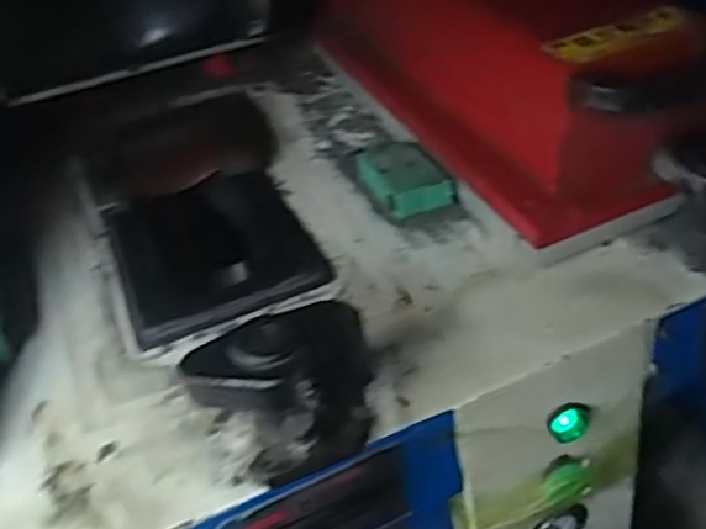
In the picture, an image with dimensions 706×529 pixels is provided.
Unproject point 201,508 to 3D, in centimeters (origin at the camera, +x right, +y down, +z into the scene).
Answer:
(-8.8, 14.4, 50.1)

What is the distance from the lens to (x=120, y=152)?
0.812 meters

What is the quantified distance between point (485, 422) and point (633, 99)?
0.914ft

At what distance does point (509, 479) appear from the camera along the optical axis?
60.5 cm

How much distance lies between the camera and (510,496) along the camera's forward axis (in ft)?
2.025

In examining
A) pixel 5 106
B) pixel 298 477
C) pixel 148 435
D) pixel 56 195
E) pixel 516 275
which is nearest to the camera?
pixel 298 477

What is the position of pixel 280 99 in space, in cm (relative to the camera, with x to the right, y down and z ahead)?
(-7.8, -18.4, 91.2)

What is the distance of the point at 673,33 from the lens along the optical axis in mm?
635

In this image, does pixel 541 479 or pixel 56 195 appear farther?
pixel 56 195

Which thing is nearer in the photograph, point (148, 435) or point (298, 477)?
point (298, 477)

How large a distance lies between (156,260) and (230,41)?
0.302 metres

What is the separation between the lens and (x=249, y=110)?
891 mm

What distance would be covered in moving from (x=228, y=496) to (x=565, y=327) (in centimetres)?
25.5

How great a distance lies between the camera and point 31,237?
737 millimetres

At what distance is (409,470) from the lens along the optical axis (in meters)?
0.552

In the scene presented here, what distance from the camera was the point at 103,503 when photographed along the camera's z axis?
1.703ft

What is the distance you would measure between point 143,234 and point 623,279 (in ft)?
1.306

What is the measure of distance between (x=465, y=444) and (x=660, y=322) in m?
0.167

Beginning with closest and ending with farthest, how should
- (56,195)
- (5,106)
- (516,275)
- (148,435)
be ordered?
(148,435)
(516,275)
(56,195)
(5,106)

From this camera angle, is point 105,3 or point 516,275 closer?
point 516,275

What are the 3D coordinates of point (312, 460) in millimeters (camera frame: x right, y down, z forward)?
(-23, 119, 504)

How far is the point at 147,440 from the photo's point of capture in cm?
55.6

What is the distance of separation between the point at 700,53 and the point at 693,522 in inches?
19.49
